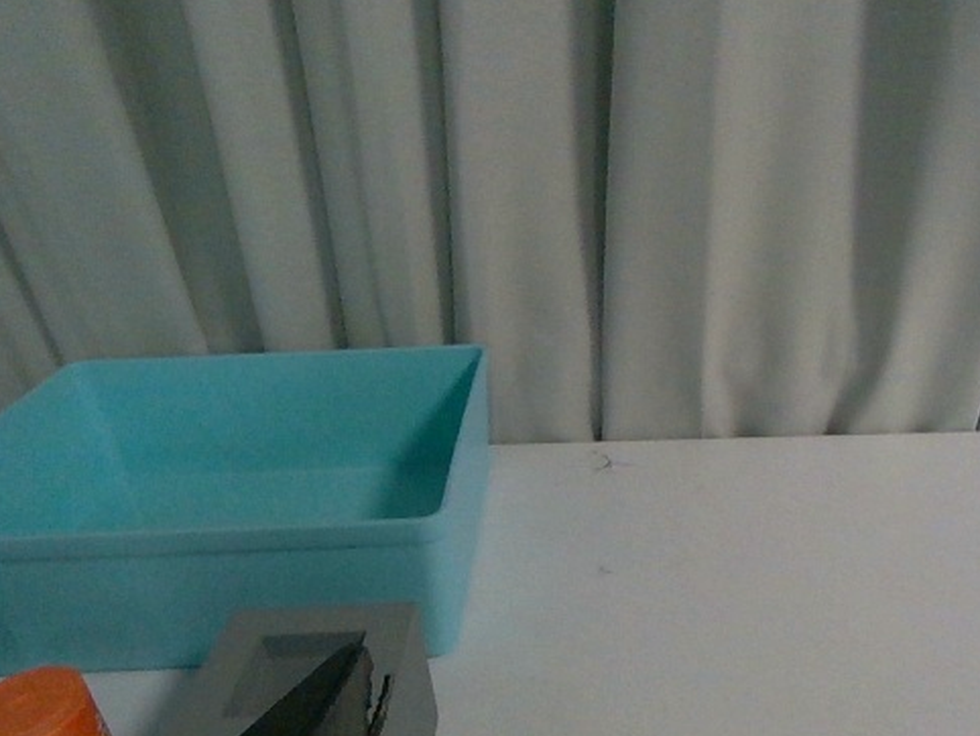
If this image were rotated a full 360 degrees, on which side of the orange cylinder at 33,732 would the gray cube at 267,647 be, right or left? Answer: right
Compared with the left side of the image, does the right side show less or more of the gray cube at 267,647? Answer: less
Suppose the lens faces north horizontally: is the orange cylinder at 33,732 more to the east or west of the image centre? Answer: west
